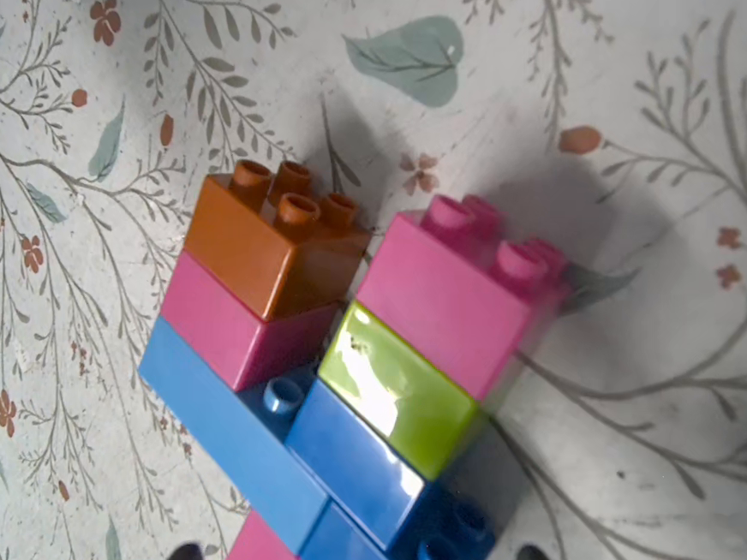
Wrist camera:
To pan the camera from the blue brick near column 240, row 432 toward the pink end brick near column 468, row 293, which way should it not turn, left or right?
Left.

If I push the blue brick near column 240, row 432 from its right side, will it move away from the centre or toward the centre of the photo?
Away from the centre.

